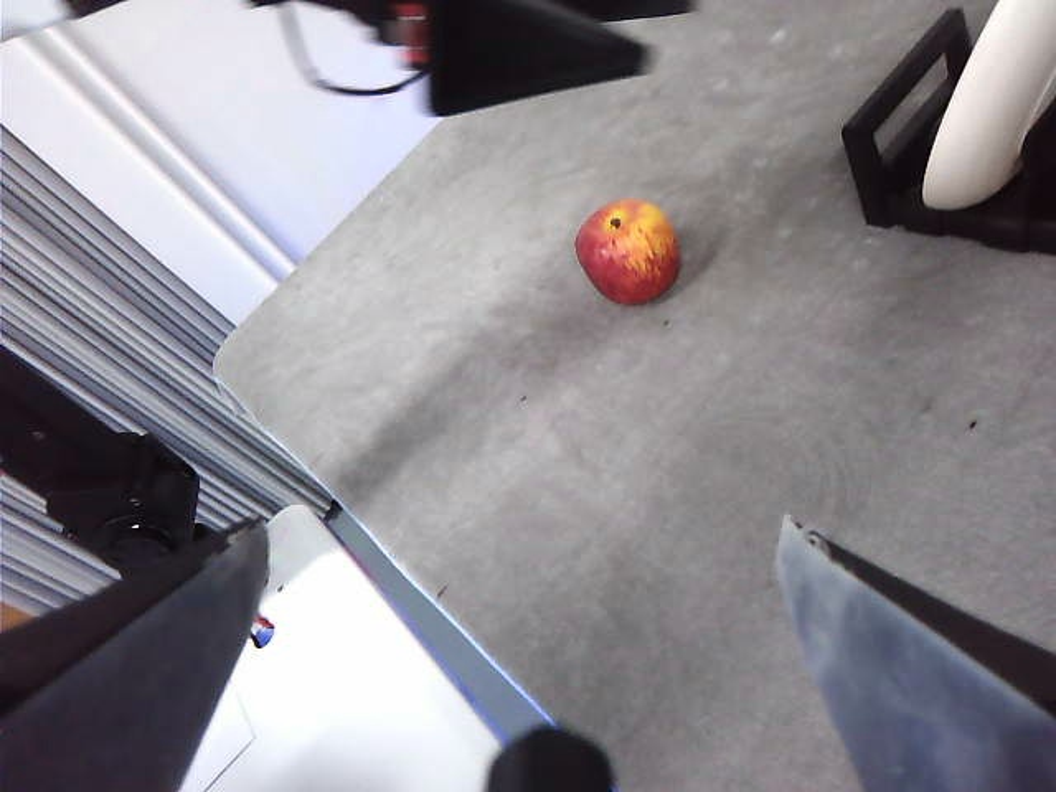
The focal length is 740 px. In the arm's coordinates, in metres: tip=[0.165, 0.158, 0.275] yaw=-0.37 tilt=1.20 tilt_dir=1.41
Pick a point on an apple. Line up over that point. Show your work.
Apple: pixel (624, 243)
Spot straight below the gripper: below the picture
Offset right in the picture ~ -0.031 m
Offset up in the picture ~ 0.365 m
Picture right, in the arm's axes = (cos(yaw), sin(yaw)) = (cos(-0.37), sin(-0.37)) = (0.932, -0.362)
Picture up, in the arm's axes = (-sin(yaw), cos(yaw)) = (0.362, 0.932)
Move = offset right * picture right + offset up * picture up = -0.031 * (0.932, -0.362) + 0.365 * (0.362, 0.932) = (0.103, 0.351) m
Goal = tip + move = (0.165, 0.158) + (0.103, 0.351) = (0.268, 0.509) m
Length of the move = sqrt(0.103**2 + 0.351**2) = 0.366 m
Lined up already (within 0.02 m)? 0.366 >= 0.02, so no
